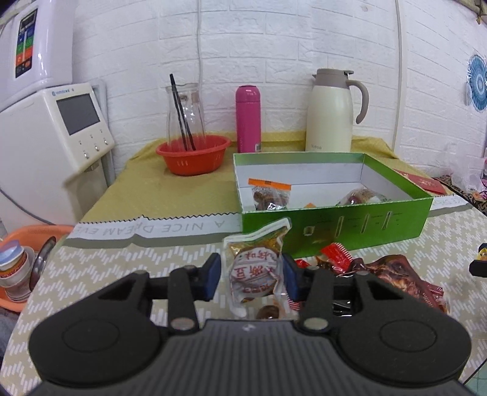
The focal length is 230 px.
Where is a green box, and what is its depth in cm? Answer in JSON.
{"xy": [320, 179], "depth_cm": 44.5}
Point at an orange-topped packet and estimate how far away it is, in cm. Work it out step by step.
Pixel: (271, 196)
Opposite edges: (252, 194), (289, 198)
Size in the image = sqrt((289 - 252)**2 + (198 - 194)**2) = 37 px
Physical size ~ 4.9 cm
Distance = focal length * physical size / size in the image = 230 * 4.9 / 37 = 30.5 cm
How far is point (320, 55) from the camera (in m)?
0.545
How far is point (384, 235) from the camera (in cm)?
26.6
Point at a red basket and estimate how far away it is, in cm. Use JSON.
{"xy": [200, 161], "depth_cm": 47.9}
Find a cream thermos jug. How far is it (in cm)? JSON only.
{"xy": [330, 107], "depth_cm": 51.7}
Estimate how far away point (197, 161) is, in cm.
47.6
